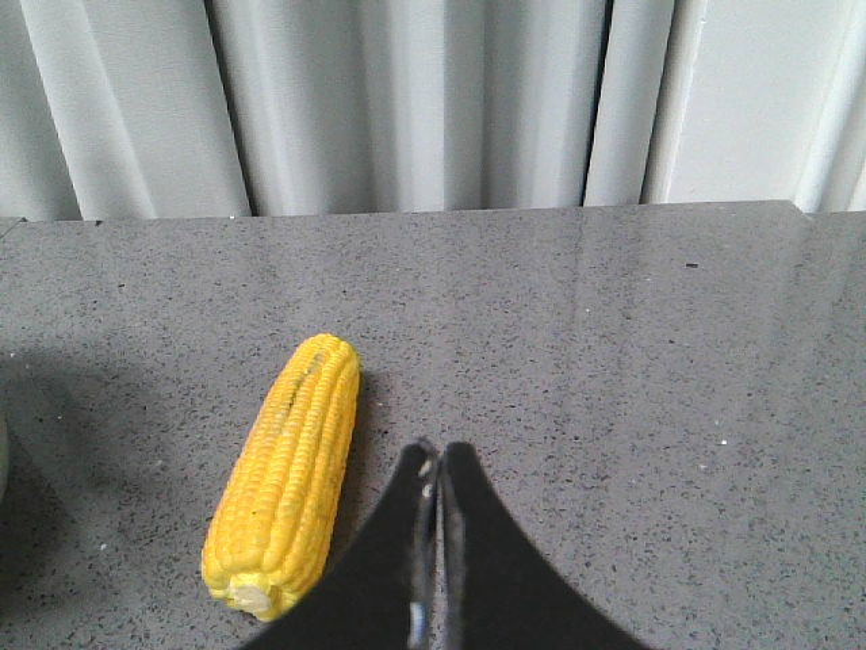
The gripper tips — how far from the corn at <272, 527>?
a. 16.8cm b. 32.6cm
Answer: a.
